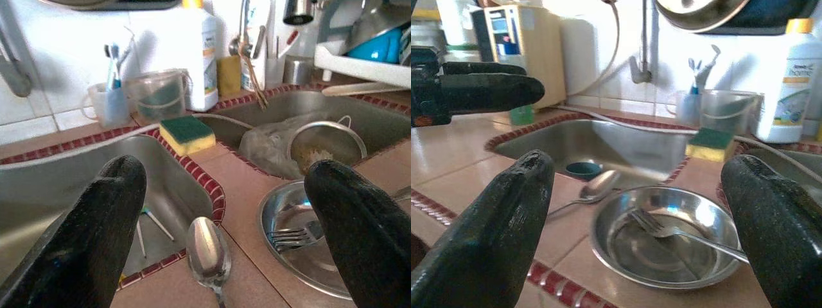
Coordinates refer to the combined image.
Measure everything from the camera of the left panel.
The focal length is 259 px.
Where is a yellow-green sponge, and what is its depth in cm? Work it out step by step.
Position in the image: (188, 135)
Edge pixels: (165, 140), (211, 130)
Size in pixels = sqrt((211 - 165)**2 + (140 - 130)**2) = 47 px
Physical size ~ 8.2 cm
Distance = focal length * physical size / size in pixels = 259 * 8.2 / 47 = 45.2 cm
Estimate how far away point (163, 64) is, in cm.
57.6
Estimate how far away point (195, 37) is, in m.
0.489
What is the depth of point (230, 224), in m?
0.284
